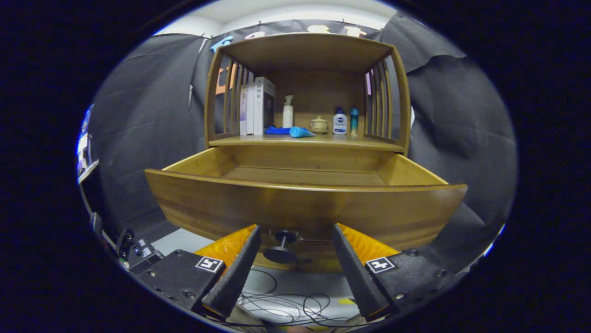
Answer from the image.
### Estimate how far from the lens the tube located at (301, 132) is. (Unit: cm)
Depth: 41.0cm.

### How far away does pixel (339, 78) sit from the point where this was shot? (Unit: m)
Looks like 0.567m.

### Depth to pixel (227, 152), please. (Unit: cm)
43.1cm from the camera.

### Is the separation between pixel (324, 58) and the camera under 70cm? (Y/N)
Y

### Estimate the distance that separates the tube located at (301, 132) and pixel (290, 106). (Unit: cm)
Best guess: 27.6cm.

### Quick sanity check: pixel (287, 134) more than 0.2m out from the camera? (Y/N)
Y

